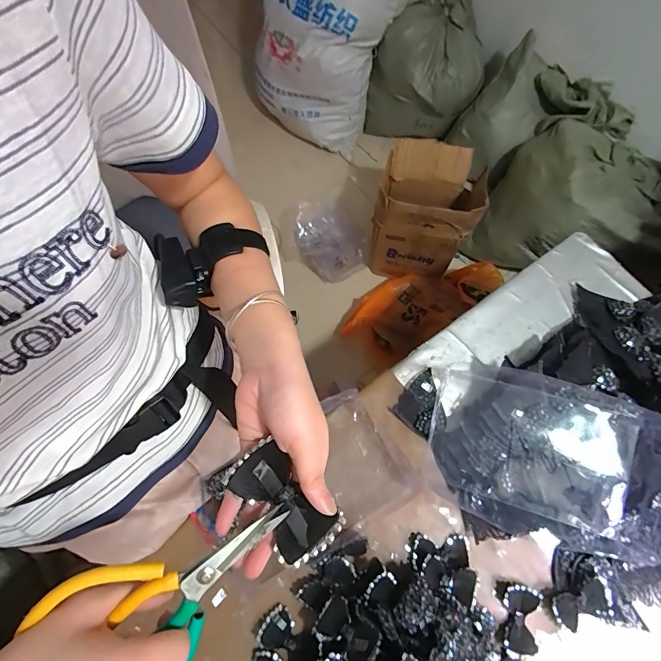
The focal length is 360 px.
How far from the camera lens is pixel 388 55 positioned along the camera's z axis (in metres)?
1.431

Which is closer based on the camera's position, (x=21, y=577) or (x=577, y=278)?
(x=577, y=278)

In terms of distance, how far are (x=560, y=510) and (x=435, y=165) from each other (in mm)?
1158

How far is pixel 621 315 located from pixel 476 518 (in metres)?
0.490

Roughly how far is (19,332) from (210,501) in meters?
0.483

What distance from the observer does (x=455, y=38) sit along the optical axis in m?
1.439

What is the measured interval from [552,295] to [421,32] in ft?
3.946

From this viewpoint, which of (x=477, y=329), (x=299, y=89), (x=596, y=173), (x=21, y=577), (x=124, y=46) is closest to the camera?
(x=124, y=46)

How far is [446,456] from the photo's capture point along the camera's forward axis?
0.590 metres

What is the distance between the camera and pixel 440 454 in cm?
59.6

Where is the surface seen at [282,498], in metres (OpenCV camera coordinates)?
(-0.037, 0.129, 0.278)

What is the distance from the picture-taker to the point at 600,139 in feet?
4.189

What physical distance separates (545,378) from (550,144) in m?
1.168

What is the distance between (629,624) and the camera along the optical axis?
53.6 cm

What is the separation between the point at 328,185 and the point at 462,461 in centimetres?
146.8

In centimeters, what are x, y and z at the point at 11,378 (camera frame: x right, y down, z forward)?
(-19.2, 2.9, 21.7)

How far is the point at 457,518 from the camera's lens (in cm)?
59.7

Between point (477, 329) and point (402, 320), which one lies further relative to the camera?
point (402, 320)

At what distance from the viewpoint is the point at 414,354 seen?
2.270 feet

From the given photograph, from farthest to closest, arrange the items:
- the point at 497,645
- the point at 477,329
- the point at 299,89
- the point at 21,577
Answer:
1. the point at 299,89
2. the point at 21,577
3. the point at 477,329
4. the point at 497,645

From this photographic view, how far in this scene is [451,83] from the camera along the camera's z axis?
1445mm

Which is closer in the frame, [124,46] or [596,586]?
[124,46]

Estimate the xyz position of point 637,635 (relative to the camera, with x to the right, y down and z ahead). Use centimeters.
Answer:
(45.3, 45.1, 53.4)
